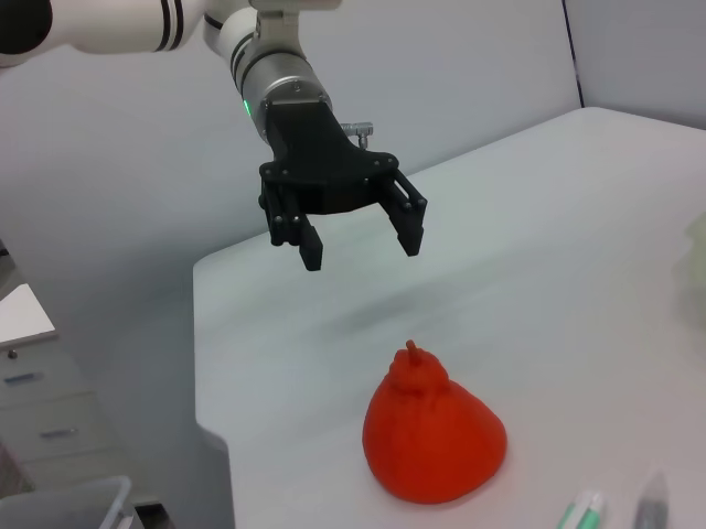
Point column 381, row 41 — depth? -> about 87.3 cm
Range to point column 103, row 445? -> about 159.0 cm
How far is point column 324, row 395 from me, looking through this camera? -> about 52.0 cm
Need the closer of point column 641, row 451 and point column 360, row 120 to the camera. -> point column 641, row 451
